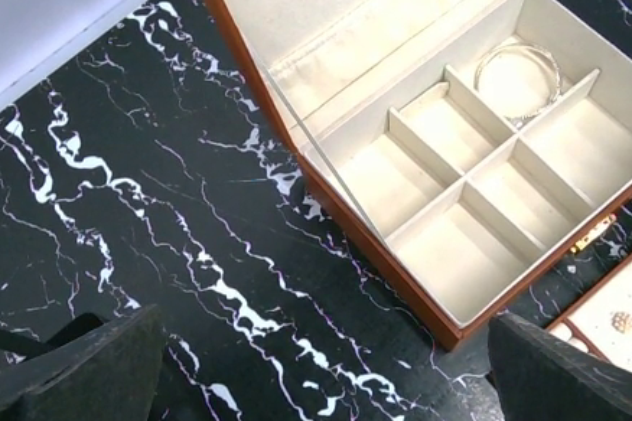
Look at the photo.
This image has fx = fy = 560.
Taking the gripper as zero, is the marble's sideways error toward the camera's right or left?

left

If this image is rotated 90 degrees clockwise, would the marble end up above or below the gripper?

above

